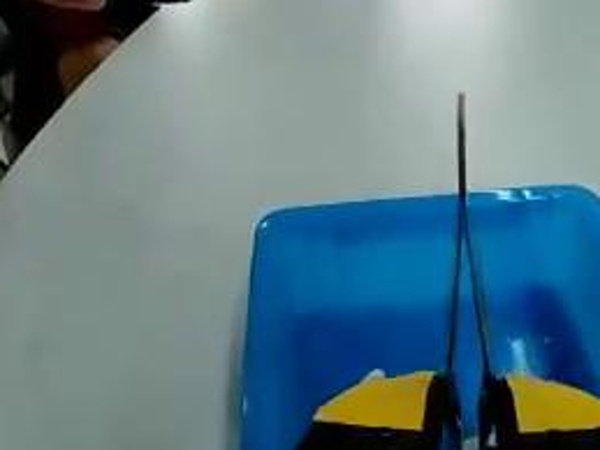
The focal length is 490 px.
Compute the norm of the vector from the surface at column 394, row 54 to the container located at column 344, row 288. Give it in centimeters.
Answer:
26.1
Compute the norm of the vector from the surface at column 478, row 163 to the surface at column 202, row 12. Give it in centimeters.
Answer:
40.0
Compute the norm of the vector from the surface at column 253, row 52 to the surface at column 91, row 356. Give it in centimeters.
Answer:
30.1
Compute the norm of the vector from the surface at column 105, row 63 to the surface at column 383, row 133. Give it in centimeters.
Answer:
31.0
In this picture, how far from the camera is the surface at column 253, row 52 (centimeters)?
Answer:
41.4
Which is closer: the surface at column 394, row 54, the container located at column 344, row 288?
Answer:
container located at column 344, row 288
